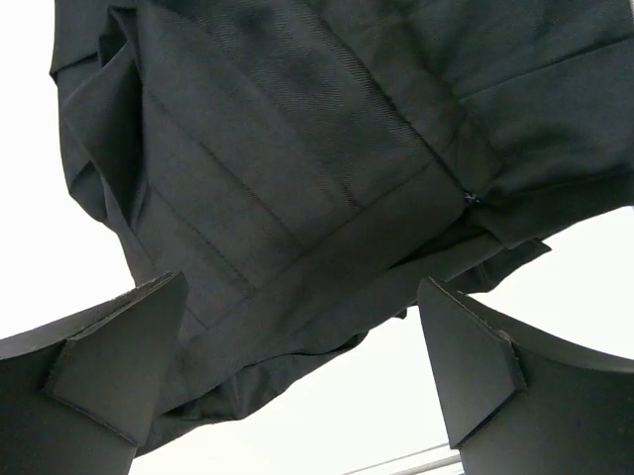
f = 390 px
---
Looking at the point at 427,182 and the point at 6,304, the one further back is the point at 6,304.
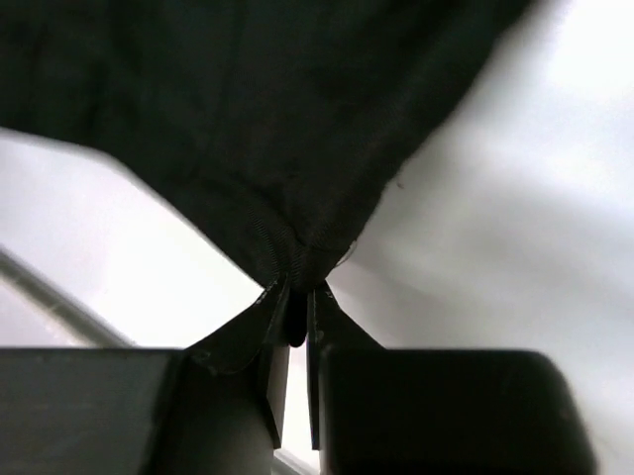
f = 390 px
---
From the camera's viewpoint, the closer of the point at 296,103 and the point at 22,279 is the point at 296,103.
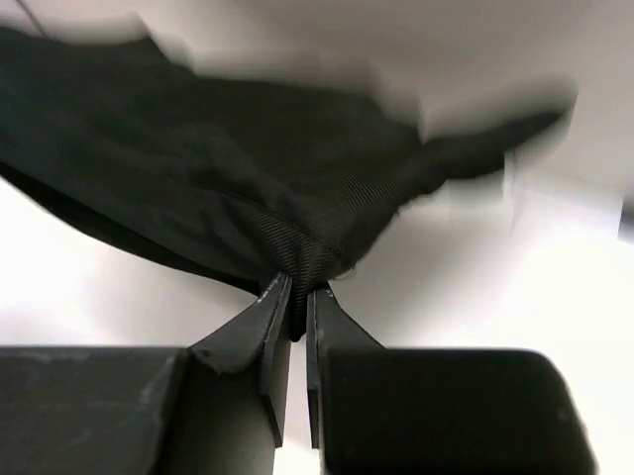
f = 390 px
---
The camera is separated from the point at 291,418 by 46.3 cm.
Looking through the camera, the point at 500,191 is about 57.4 cm away.
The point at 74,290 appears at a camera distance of 55.9 cm.
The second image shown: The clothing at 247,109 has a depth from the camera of 19.5 cm.
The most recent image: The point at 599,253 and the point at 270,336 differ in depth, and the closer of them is the point at 270,336.
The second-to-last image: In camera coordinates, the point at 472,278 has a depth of 18.8 cm.
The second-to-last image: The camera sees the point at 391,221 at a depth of 19.6 cm.
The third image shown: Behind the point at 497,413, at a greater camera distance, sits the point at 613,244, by 49.4 cm.
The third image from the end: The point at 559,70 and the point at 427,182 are 9.9 cm apart.
